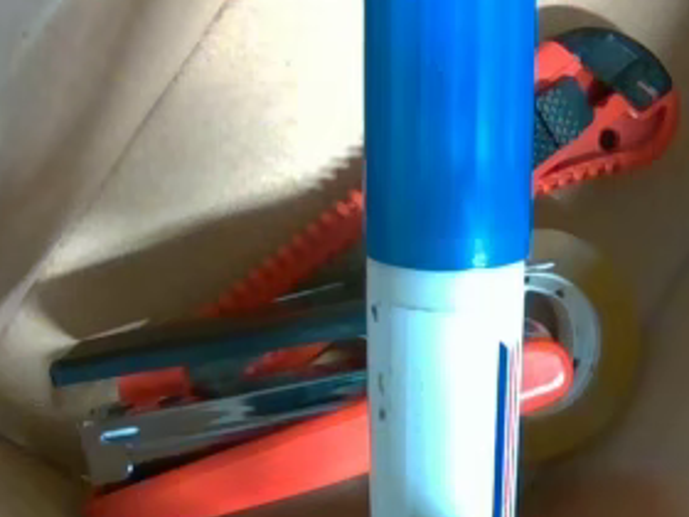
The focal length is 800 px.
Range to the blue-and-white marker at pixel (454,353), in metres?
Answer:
0.070 metres
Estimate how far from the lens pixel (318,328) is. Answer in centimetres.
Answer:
16.5 centimetres
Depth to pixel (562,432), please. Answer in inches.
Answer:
7.3 inches
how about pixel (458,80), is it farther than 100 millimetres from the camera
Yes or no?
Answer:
no
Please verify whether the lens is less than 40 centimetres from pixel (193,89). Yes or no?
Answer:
yes
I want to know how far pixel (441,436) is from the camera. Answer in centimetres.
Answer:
7.2 centimetres
